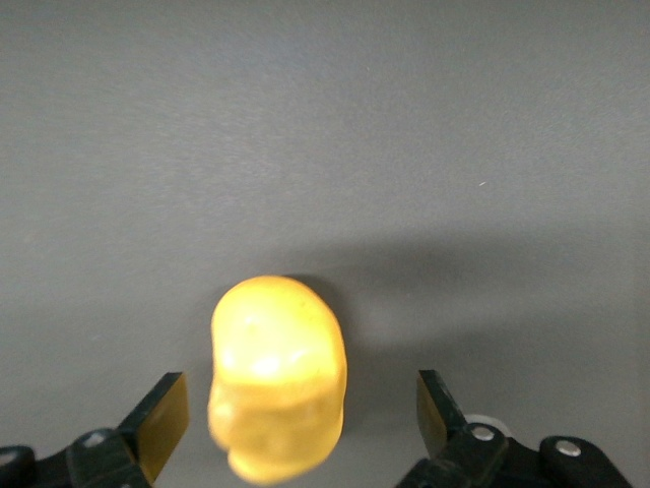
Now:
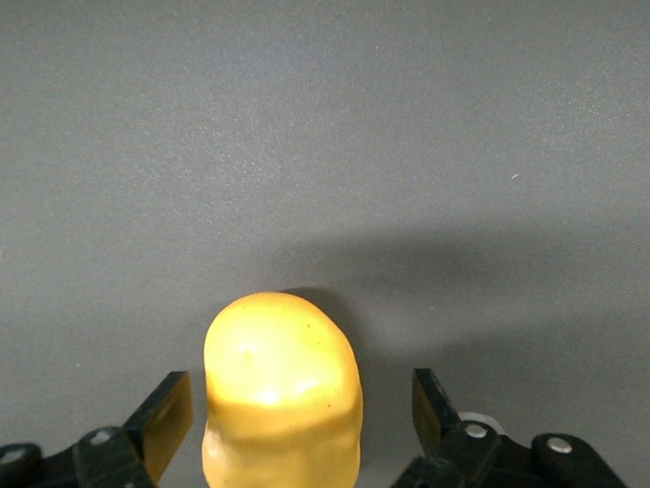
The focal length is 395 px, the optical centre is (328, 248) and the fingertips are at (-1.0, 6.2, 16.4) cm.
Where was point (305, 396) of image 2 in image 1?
[300, 362]
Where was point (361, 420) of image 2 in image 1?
[344, 387]
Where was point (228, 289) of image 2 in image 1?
[232, 273]
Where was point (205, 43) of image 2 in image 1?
[218, 58]
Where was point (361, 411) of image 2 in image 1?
[345, 379]
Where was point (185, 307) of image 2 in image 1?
[194, 288]
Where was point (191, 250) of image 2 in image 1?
[200, 239]
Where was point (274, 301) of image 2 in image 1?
[274, 284]
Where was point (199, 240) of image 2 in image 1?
[208, 230]
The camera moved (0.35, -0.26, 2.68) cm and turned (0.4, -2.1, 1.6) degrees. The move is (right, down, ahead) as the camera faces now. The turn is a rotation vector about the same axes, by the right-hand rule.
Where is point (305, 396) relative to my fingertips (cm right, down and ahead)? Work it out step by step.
In image 1: (300, 362)
Lens distortion: small
Without the rotation = (300, 362) rotated by (-0.4, 2.1, -1.6) degrees = (318, 365)
Shift in y = 365 − 396 = -31 px
Pixels from centre = 365 − 248 = 117 px
Depth = (focal length × move down − pixels from centre × move ahead) ÷ shift = (395 × (-0.26) − 117 × 2.68) ÷ (-31) = (-102.7 − 313.56) ÷ (-31) = -416.26 ÷ (-31) = 13.4 cm
Right of the camera = (x − centre x) × depth ÷ focal length = (305 − 328) × 13.4 ÷ 395 = -0.8 cm
Down from the camera = (y − centre y) × depth ÷ focal length = (396 − 248) × 13.4 ÷ 395 = 5.0 cm
Offset = (right, down, depth) − fingertips = (-0.8, 5.0, 13.4) − (-1.0, 6.2, 16.4) = (0.2, -1.2, -3.0) cm
Between the fingers? maybe
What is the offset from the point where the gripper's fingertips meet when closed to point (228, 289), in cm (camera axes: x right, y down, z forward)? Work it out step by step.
In image 1: (232, 273)
Lens distortion: small
Without the rotation = (232, 273) rotated by (-0.4, 2.1, -1.6) degrees = (248, 278)
Shift in x = 248 − 228 = 20 px
Pixels from centre = 248 − 328 = -80 px
Depth = (focal length × move right − pixels from centre × move ahead) ÷ shift = (395 × 0.35 − (-80) × 2.68) ÷ 20 = (138.25 − (-214.4)) ÷ 20 = 352.65 ÷ 20 = 17.6 cm
Right of the camera = (x − centre x) × depth ÷ focal length = (228 − 328) × 17.6 ÷ 395 = -4.5 cm
Down from the camera = (y − centre y) × depth ÷ focal length = (289 − 248) × 17.6 ÷ 395 = 1.8 cm
Offset = (right, down, depth) − fingertips = (-4.5, 1.8, 17.6) − (-1.0, 6.2, 16.4) = (-3.5, -4.4, 1.2) cm
Between the fingers? no
